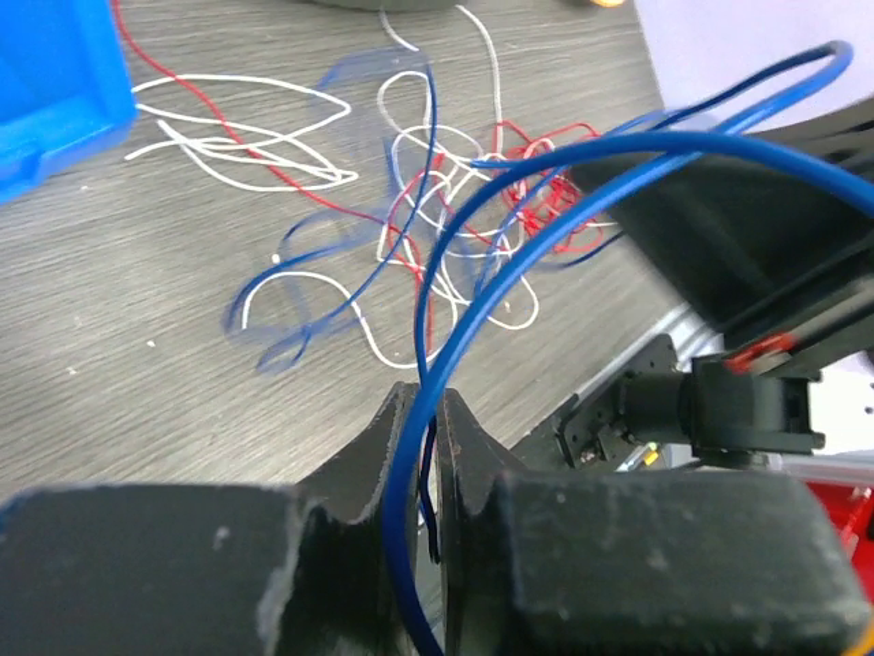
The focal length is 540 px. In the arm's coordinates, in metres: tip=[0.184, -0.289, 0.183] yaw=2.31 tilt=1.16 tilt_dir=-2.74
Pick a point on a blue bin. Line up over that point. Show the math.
Blue bin: at (68, 108)
Where the gripper would land: (228, 407)
Error right in the image ~ -0.085 m
Error up in the image ~ 0.109 m
Image right, in the arm's axes = (cos(yaw), sin(yaw)) = (cos(2.31), sin(2.31)) = (-0.674, 0.739)
Image up, in the arm's axes = (-sin(yaw), cos(yaw)) = (-0.739, -0.674)
Move = error right * image right + error up * image up = -0.085 * (-0.674, 0.739) + 0.109 * (-0.739, -0.674) = (-0.023, -0.136) m
Goal = tip + move = (0.184, -0.289) + (-0.023, -0.136) = (0.161, -0.425) m
Distance to move = sqrt((-0.023)**2 + (-0.136)**2) = 0.138 m
Lined up before the move (within 0.02 m)? 0.138 >= 0.02, so no
